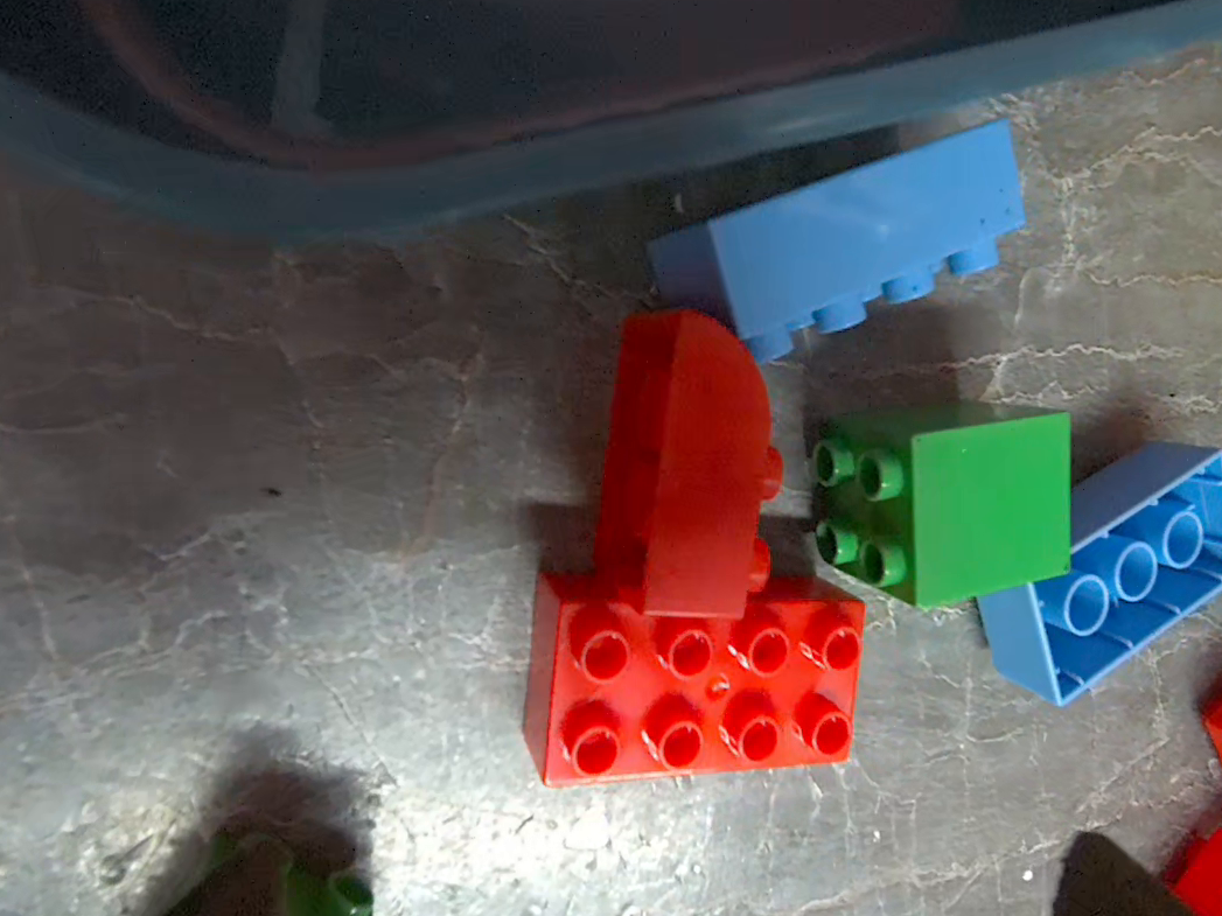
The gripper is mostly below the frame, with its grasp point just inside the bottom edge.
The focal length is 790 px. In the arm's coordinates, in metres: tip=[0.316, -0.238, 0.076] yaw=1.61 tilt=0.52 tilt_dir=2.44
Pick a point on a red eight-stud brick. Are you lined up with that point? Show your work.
Red eight-stud brick: pixel (692, 691)
Where the gripper would land: (564, 719)
Error right in the picture ≈ 0.025 m
Error up in the picture ≈ 0.001 m
Picture right, in the arm's axes = (cos(yaw), sin(yaw)) = (cos(1.61), sin(1.61)) = (-0.039, 0.999)
Picture up, in the arm's axes = (-sin(yaw), cos(yaw)) = (-0.999, -0.039)
Move = error right × picture right + error up × picture up = 0.025 × (-0.039, 0.999) + 0.001 × (-0.999, -0.039) = (-0.002, 0.025) m
New position = tip + move = (0.316, -0.238) + (-0.002, 0.025) = (0.314, -0.213) m
Distance to move = √((-0.002)² + 0.025²) = 0.025 m
Lined up (within 0.02 m)? 0.025 ≥ 0.02, so no
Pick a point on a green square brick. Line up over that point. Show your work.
Green square brick: pixel (948, 504)
Where the gripper would land: (564, 719)
Error right in the picture ≈ 0.071 m
Error up in the picture ≈ 0.033 m
Picture right, in the arm's axes = (cos(yaw), sin(yaw)) = (cos(1.61), sin(1.61)) = (-0.039, 0.999)
Picture up, in the arm's axes = (-sin(yaw), cos(yaw)) = (-0.999, -0.039)
Move = error right × picture right + error up × picture up = 0.071 × (-0.039, 0.999) + 0.033 × (-0.999, -0.039) = (-0.036, 0.070) m
New position = tip + move = (0.316, -0.238) + (-0.036, 0.070) = (0.280, -0.168) m
Distance to move = √((-0.036)² + 0.070²) = 0.079 m
Lined up already (within 0.02 m)? 0.079 ≥ 0.02, so no
